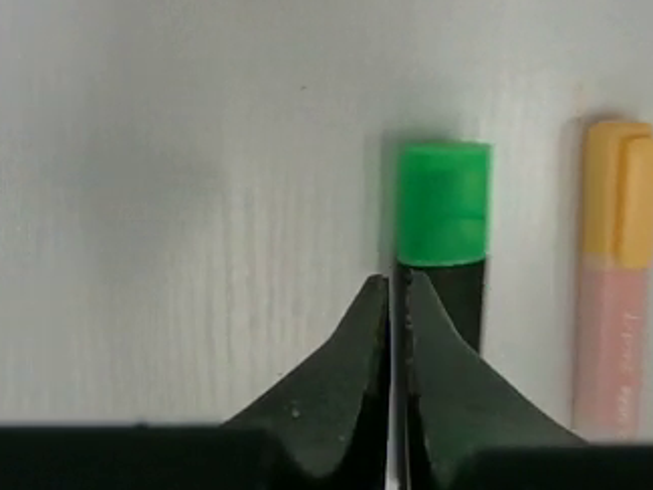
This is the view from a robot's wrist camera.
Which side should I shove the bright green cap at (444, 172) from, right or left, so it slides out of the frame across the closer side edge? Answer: left
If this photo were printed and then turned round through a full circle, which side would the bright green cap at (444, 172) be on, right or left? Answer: right
